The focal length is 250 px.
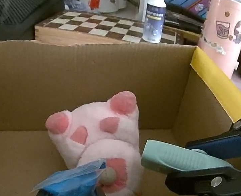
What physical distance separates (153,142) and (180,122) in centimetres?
13.3

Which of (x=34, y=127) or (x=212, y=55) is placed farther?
(x=212, y=55)

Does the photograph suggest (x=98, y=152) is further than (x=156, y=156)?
Yes

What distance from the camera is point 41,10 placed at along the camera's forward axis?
531 mm

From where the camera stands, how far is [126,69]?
254 millimetres

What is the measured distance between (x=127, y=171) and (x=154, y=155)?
0.033 meters

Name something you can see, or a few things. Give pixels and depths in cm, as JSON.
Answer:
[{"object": "spray bottle", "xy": [155, 13], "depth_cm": 41.2}, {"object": "ribbed handle", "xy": [175, 158], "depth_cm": 15.8}, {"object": "chessboard", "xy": [105, 28], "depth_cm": 47.9}, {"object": "open cardboard box", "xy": [18, 89], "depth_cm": 24.4}, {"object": "pink cylinder", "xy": [225, 29], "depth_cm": 40.9}, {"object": "pink plush paw", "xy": [105, 133], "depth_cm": 20.2}]

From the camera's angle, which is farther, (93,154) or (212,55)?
(212,55)

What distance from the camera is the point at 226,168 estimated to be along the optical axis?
5.04 inches

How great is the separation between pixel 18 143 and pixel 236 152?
8.80 inches

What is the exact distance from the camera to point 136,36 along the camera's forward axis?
0.462 metres

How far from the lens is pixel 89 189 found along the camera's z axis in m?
0.129

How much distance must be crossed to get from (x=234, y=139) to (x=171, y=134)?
0.551ft

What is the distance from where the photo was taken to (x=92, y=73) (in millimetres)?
250

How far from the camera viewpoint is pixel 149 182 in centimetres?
25.0

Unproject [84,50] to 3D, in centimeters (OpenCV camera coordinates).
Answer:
(-3.4, -4.5, 23.5)

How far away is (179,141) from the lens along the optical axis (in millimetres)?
293

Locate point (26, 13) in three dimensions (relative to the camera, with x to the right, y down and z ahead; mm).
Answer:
(-200, -194, 509)
